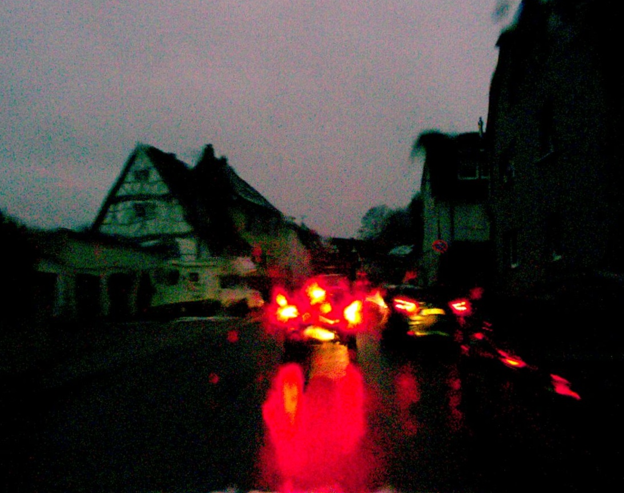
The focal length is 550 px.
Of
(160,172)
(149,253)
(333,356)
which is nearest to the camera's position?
(333,356)

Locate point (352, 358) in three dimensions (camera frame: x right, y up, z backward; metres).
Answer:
(0.80, -2.36, -11.56)

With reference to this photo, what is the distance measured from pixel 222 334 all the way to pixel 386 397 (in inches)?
381

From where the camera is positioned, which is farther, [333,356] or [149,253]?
[149,253]

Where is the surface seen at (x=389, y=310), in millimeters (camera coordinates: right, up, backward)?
(1810, -1561, -13291)

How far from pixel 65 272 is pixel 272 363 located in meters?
14.9

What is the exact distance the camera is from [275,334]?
1179cm

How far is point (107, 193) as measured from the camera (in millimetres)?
36624

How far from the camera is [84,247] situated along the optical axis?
24.6 metres

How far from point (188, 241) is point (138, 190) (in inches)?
191

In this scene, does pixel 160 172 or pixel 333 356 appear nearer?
pixel 333 356

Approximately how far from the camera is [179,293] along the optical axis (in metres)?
29.5

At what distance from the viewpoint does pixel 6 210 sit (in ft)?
30.0

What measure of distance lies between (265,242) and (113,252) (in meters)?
21.3

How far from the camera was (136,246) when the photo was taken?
29.5 metres

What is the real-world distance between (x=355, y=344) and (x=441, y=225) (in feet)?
72.5

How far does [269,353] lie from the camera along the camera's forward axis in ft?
38.5

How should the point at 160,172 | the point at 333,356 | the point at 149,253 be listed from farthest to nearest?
the point at 160,172 > the point at 149,253 > the point at 333,356

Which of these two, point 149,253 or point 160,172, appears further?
point 160,172

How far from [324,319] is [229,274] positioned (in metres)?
17.9

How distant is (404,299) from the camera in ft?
43.8

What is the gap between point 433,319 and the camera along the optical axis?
13168 mm

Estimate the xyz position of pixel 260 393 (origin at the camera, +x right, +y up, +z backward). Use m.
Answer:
(-0.77, -2.09, -7.76)
